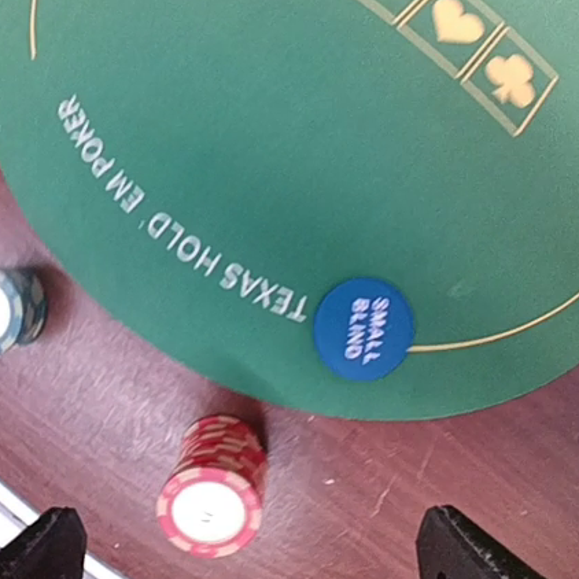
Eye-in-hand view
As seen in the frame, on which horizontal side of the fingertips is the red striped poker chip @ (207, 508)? left
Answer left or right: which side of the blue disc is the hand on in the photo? left
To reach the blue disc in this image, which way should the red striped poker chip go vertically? up
